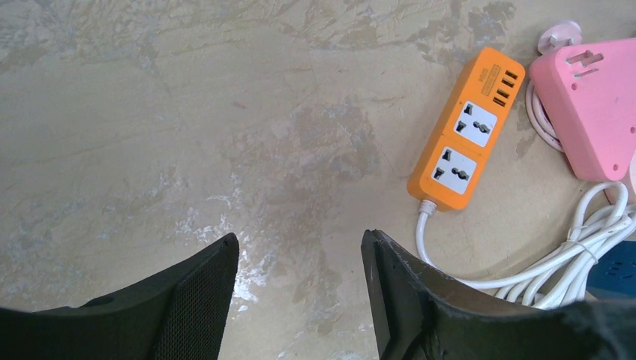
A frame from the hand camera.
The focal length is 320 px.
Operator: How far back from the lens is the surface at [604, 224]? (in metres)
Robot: ~0.313 metres
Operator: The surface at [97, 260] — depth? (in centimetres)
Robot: ~27.6 centimetres
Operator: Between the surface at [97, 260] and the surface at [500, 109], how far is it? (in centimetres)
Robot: ~38.8 centimetres
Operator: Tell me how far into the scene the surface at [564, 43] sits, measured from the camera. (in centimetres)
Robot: ~32.2 centimetres
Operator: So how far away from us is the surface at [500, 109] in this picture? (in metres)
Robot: ~0.300 metres
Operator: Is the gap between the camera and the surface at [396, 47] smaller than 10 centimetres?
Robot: no
